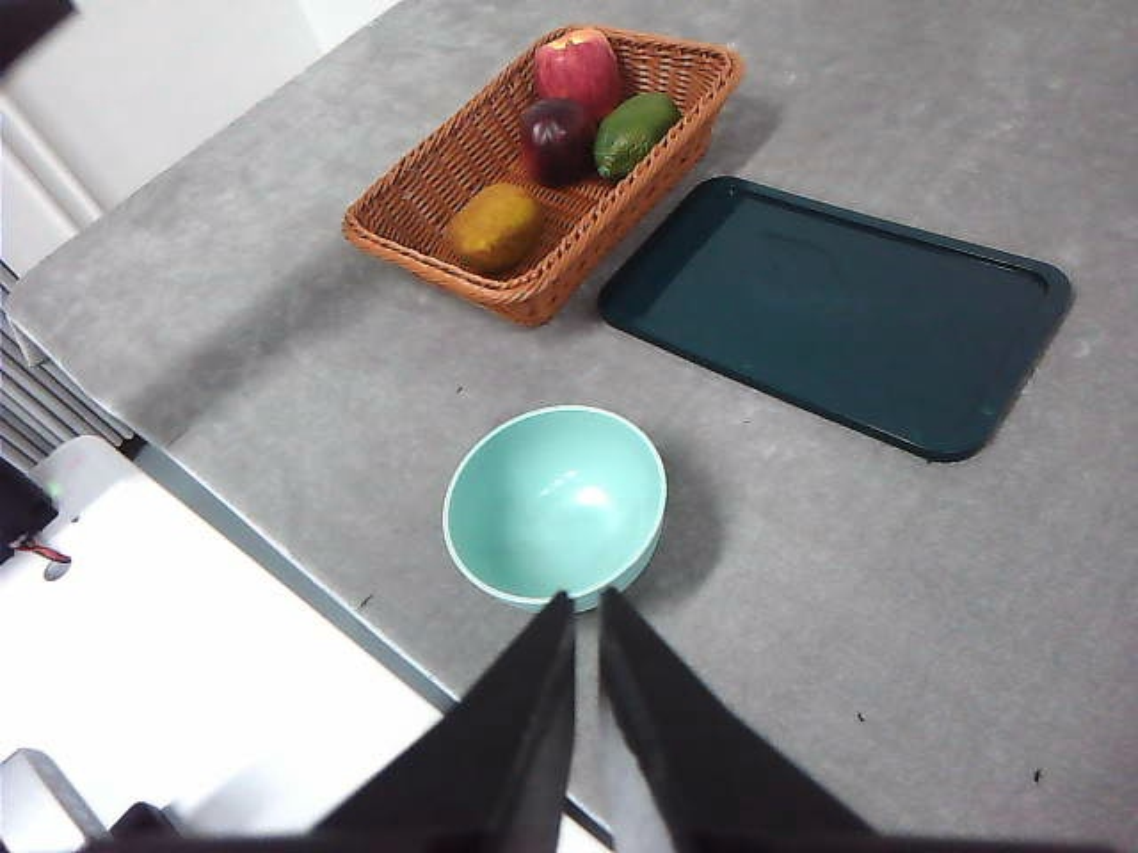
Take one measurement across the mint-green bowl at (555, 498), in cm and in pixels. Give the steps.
Actual size ~ 11.8 cm
Opposite edges: (445, 503), (664, 511)
Apparent size = sqrt((664 - 445)**2 + (511 - 503)**2) = 219 px
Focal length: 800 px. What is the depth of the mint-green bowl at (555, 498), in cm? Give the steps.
Depth = focal length * actual size / apparent size = 800 * 11.8 / 219 = 43.1 cm
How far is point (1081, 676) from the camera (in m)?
0.365
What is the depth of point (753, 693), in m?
0.390
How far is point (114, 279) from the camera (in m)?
0.710
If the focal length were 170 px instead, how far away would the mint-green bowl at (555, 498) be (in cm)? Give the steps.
Depth = focal length * actual size / apparent size = 170 * 11.8 / 219 = 9.2 cm
